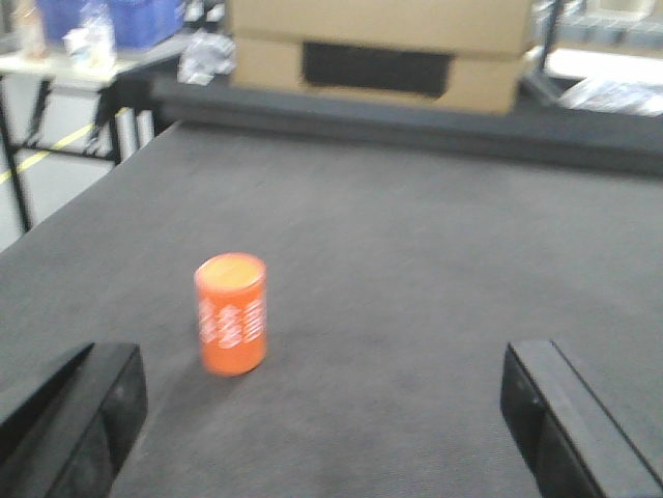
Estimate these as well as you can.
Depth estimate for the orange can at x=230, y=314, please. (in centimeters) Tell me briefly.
The range from the camera to the orange can at x=230, y=314 is 35.7 cm.

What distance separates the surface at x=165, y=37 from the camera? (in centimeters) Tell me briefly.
The surface at x=165, y=37 has a depth from the camera of 166.9 cm.

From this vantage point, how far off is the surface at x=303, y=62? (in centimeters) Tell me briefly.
The z-distance from the camera to the surface at x=303, y=62 is 83.1 cm.

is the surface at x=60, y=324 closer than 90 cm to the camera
yes

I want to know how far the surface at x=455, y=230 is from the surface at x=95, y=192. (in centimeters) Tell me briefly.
Straight-line distance, the surface at x=455, y=230 to the surface at x=95, y=192: 45.3 cm.

